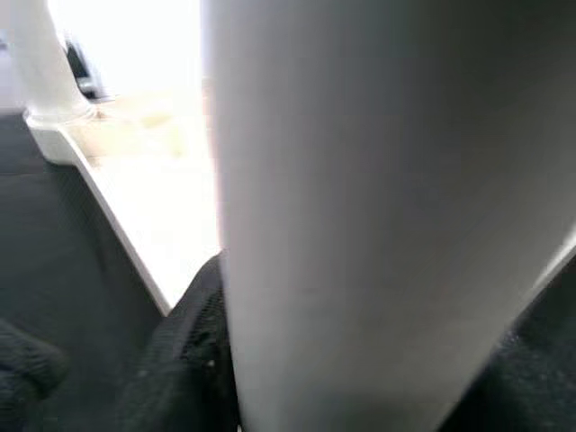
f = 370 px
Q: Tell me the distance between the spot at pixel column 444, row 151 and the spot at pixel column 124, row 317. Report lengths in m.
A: 0.207 m
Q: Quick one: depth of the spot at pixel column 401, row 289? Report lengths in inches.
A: 2.0 in
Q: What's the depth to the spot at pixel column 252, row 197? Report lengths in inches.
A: 2.0 in
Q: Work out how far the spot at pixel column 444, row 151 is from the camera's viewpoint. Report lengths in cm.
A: 4.2 cm
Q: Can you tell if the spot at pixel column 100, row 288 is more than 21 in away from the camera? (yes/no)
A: no
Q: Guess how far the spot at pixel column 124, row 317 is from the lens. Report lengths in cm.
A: 20.4 cm
